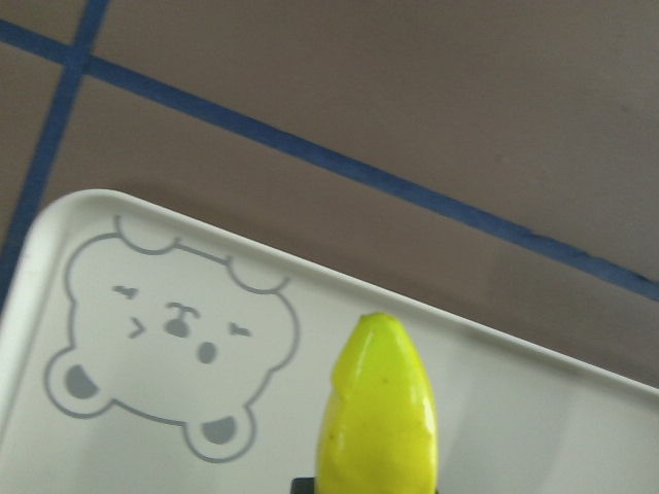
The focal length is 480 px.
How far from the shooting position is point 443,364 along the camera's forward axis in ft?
0.79

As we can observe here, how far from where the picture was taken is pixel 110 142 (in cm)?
22.8

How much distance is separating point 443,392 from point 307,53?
18.1 centimetres

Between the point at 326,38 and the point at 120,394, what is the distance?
199mm

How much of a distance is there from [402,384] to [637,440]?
0.20 meters

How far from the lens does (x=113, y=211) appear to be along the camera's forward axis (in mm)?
224

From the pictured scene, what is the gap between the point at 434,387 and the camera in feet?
0.79

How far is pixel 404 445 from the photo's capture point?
119 mm

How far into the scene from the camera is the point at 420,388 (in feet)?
0.41

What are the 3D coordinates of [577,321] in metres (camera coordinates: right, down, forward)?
(0.126, 0.037, 0.245)

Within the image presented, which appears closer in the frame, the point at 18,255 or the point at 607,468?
the point at 18,255

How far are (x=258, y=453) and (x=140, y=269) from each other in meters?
0.11

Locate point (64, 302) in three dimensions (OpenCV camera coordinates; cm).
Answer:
(-12.6, 2.5, 22.6)

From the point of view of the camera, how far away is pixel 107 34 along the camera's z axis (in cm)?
22.6

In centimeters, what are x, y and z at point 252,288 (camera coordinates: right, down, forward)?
(-3.7, 1.9, 23.2)

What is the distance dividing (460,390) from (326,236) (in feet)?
0.34

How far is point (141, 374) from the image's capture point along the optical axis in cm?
23.0

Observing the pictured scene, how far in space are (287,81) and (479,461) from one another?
212mm

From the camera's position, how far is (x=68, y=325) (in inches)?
8.92
